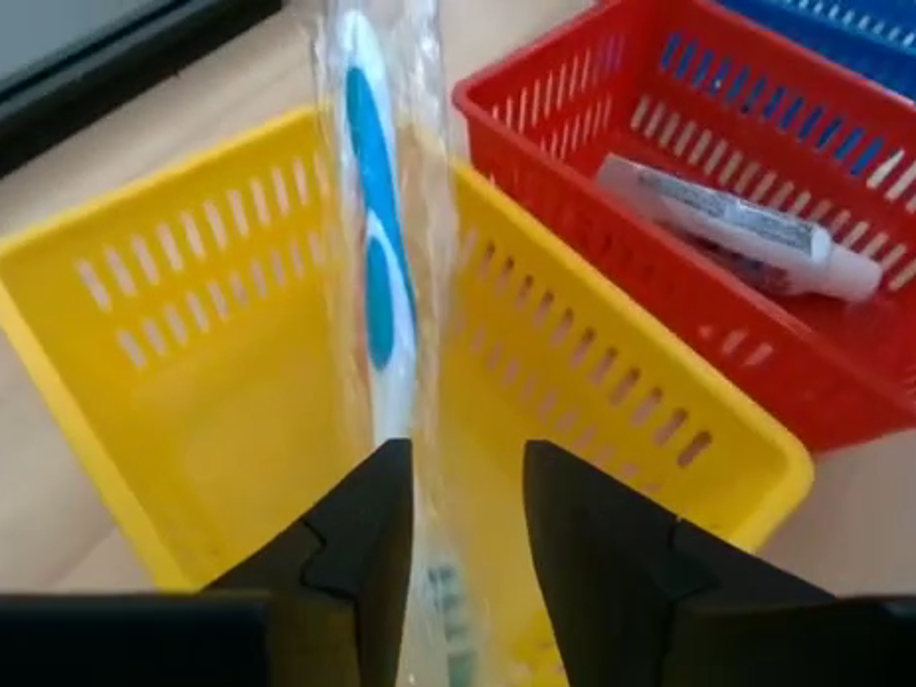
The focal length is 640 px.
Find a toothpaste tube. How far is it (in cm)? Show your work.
Pixel: (774, 248)
Endpoints: (619, 197), (875, 287)
Size in the image = sqrt((875 - 619)**2 + (287 - 197)**2) = 271 px
Actual size ~ 9.1 cm
Depth = focal length * actual size / size in the image = 640 * 9.1 / 271 = 21.5 cm
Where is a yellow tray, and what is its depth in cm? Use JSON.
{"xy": [155, 295], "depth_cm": 17.2}
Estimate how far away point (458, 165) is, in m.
0.164
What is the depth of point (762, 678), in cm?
4.4
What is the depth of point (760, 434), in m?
0.131
